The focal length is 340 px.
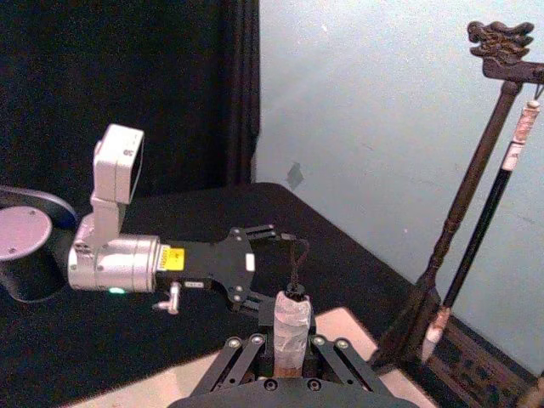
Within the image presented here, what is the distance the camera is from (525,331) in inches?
16.30

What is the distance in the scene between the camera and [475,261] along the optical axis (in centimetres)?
45.6

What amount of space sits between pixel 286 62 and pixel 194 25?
240 mm

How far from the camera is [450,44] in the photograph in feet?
1.43

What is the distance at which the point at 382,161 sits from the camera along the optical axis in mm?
573

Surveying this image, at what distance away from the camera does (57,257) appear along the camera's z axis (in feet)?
0.99

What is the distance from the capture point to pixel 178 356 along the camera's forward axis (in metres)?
0.39

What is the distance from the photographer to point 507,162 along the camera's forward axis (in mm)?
244

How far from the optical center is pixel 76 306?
1.481ft

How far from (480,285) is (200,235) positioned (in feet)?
1.51

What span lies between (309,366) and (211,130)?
33.27 inches

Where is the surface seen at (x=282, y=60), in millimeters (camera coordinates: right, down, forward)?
(29, -332, 771)

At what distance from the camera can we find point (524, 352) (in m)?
0.42

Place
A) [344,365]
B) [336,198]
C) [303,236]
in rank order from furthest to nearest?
[336,198]
[303,236]
[344,365]

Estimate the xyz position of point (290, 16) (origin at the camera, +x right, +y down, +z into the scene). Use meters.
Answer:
(0.043, -0.405, 0.717)

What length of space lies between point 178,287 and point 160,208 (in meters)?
0.43

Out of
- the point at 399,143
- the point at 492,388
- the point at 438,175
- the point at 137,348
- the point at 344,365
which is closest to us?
the point at 344,365

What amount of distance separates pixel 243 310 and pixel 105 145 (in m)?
0.20

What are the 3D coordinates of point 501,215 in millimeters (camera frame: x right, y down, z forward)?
(291, 14, 416)

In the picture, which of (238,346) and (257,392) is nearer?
(257,392)

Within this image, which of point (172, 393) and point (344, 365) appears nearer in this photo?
point (344, 365)

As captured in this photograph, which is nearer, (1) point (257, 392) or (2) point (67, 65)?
(1) point (257, 392)

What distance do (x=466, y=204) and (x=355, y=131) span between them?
0.35 m
